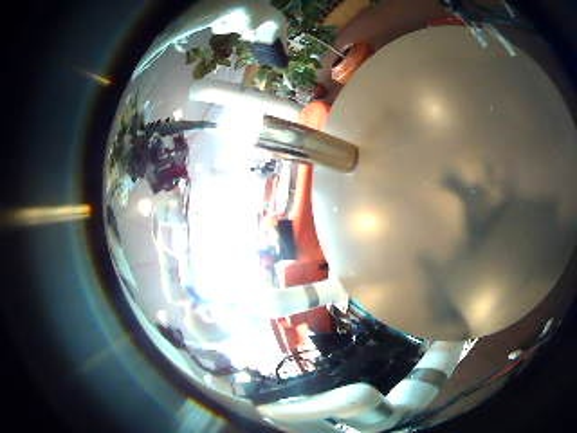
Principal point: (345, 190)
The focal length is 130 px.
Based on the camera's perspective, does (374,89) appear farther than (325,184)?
No

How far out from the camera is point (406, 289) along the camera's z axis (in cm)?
22.8

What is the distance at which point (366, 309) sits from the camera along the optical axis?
291mm

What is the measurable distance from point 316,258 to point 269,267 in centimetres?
434.7

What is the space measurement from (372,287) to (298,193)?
980 millimetres

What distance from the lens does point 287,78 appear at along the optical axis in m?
0.695

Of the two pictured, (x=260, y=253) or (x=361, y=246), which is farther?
(x=260, y=253)

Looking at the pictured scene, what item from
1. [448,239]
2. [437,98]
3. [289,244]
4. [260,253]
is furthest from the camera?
[260,253]

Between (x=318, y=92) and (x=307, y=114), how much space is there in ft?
2.813

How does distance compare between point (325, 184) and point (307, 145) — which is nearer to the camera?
point (307, 145)

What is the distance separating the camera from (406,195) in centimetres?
26.9

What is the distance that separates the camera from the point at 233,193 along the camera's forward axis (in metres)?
4.207

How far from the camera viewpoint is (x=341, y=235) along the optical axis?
416mm

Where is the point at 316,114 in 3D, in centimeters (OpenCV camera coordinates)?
(-41.9, -105.4, 169.7)

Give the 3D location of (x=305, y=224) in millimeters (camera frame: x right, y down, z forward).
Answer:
(-341, 282, 1076)

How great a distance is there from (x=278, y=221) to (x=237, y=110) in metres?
4.595

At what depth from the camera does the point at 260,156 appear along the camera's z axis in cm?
467.1

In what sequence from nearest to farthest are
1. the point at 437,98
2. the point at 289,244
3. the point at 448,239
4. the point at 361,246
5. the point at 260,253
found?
the point at 448,239 → the point at 437,98 → the point at 361,246 → the point at 289,244 → the point at 260,253

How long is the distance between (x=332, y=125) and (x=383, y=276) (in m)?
0.581

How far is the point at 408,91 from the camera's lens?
27.8 cm

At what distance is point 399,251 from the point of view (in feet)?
0.857

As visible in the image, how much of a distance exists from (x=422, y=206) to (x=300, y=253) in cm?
117.8

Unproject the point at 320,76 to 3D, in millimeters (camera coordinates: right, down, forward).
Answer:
(-653, -2798, 2656)
